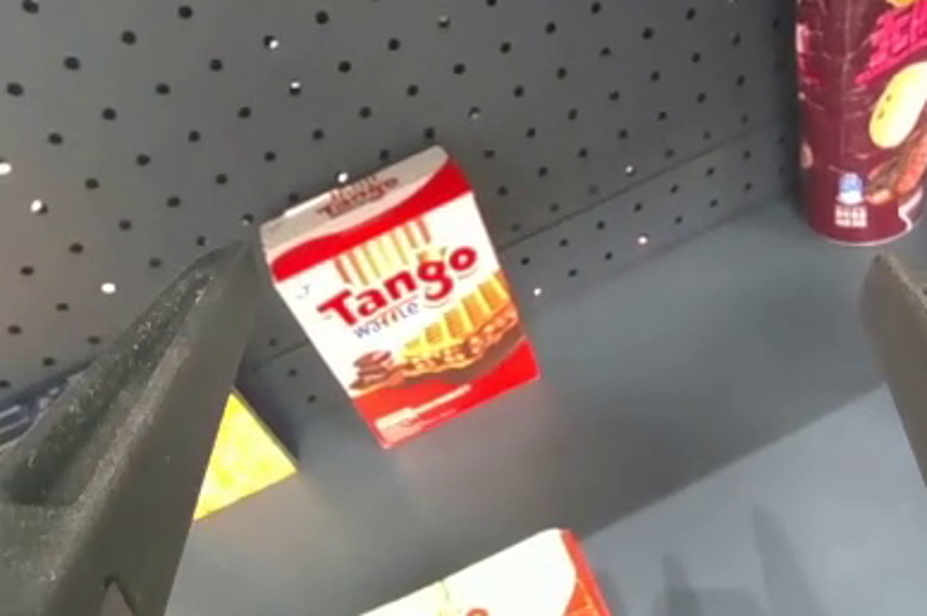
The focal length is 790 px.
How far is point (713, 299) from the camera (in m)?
0.450
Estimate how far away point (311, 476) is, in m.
0.434
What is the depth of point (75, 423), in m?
0.082
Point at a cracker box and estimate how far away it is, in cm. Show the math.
Location: (378, 251)
Edge pixels: (312, 341), (496, 254)
Apparent size = √((496 - 312)² + (341 - 254)²) = 204 px
Real size ≈ 9.5 cm
Depth = focal length · real size / apparent size = 790 · 9.5 / 204 = 36.8 cm
